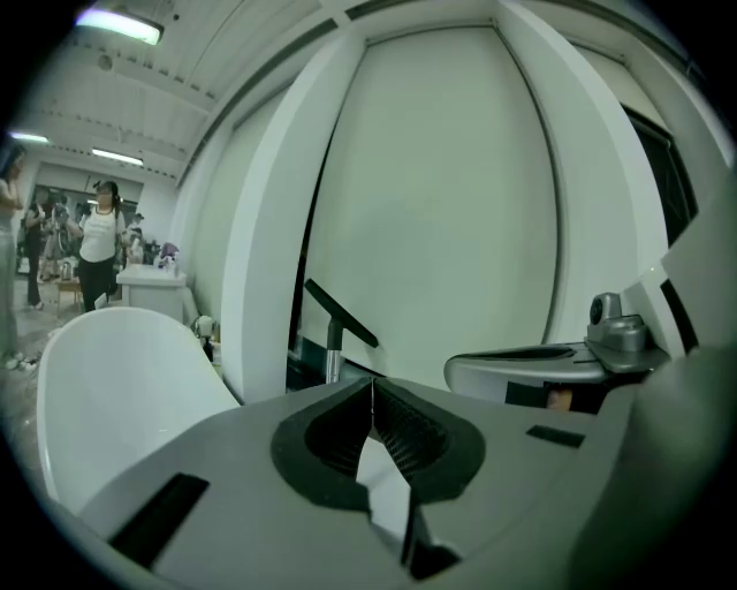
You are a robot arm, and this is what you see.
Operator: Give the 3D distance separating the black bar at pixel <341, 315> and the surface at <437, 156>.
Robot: Roughly 55.9 centimetres
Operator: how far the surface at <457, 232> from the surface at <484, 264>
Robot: Roughly 10.9 centimetres
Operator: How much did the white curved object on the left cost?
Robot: Can't tell from the photo.
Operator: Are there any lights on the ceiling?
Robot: Yes, there are lit lights on the ceiling.
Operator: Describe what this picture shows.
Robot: A fisheye view of a bright room with a grey gripper-like device in front, a smooth white curved object on the left, pale panels between white columns, and several people standing in the background.
